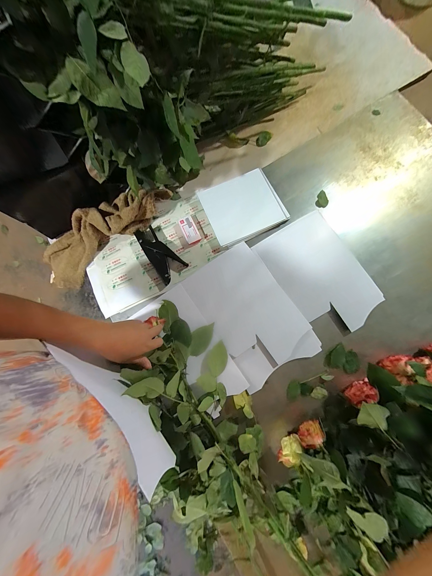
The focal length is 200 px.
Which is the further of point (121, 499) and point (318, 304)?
point (318, 304)

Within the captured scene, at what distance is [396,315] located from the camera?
47.5cm

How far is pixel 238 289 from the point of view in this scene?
48.7 cm

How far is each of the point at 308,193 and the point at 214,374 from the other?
1.676 ft

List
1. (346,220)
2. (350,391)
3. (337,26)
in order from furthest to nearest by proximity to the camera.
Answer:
(337,26), (346,220), (350,391)

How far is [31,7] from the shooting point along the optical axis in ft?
0.86

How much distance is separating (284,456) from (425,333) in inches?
16.43

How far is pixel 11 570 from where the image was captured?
0.12 meters

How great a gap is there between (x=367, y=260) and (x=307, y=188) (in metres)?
0.24

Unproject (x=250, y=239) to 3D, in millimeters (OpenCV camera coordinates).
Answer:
(87, -122, 515)

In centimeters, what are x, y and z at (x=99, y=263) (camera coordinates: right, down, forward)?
(-29.9, -6.2, 51.7)

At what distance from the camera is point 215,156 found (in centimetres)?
59.1

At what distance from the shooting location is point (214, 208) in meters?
0.53

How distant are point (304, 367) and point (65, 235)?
0.68m

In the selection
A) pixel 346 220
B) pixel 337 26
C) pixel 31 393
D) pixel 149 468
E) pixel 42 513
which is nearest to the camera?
pixel 42 513

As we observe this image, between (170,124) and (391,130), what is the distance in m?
0.61

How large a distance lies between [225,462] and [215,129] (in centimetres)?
79.9

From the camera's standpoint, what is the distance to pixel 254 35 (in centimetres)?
45.5

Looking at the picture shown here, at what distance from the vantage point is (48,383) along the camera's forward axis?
23.1cm

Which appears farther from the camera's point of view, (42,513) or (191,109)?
(191,109)

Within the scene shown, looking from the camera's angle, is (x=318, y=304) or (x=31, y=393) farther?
(x=318, y=304)

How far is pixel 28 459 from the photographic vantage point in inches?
6.72

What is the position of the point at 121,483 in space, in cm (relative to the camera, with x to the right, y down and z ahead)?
(-9.2, 19.0, 19.7)
